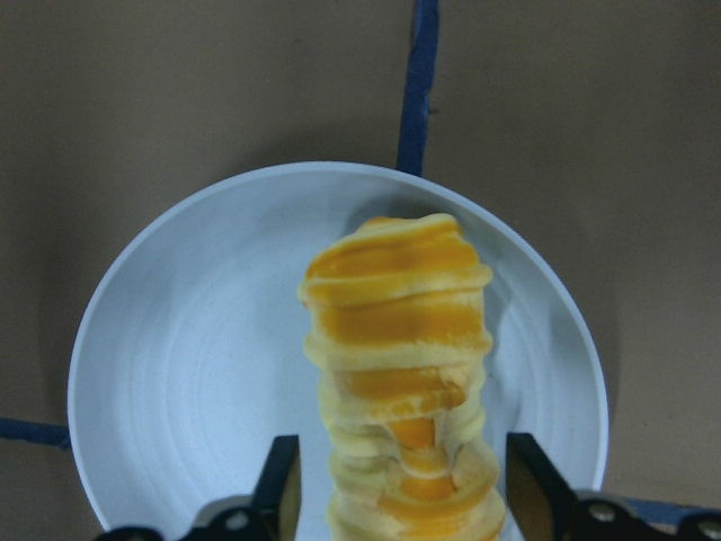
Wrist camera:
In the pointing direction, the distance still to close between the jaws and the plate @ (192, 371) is 6 cm.
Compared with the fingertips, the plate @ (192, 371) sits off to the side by 8 cm left.
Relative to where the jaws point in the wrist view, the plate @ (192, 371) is 1 cm up.
